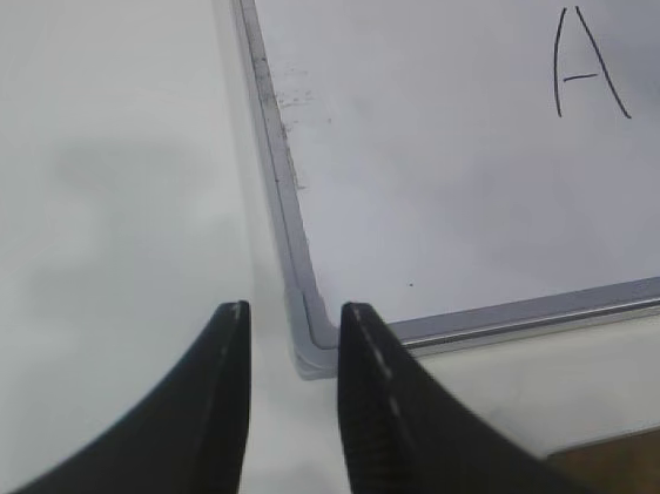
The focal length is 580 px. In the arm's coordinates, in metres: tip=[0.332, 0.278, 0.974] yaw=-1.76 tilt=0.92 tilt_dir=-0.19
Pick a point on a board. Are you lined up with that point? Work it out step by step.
Board: at (437, 166)
Spot straight below the gripper: (289, 461)
Offset right in the image ~ 0.092 m
Offset up in the image ~ 0.168 m
Image right, in the arm's axes = (cos(yaw), sin(yaw)) = (cos(-1.76), sin(-1.76)) = (-0.188, -0.982)
Image up, in the arm's axes = (-sin(yaw), cos(yaw)) = (0.982, -0.188)
Move = offset right * image right + offset up * image up = 0.092 * (-0.188, -0.982) + 0.168 * (0.982, -0.188) = (0.148, -0.122) m
New position = tip + move = (0.332, 0.278) + (0.148, -0.122) = (0.480, 0.156) m
Length of the move = sqrt(0.148**2 + (-0.122)**2) = 0.192 m
Lined up (within 0.02 m)? 0.192 >= 0.02, so no
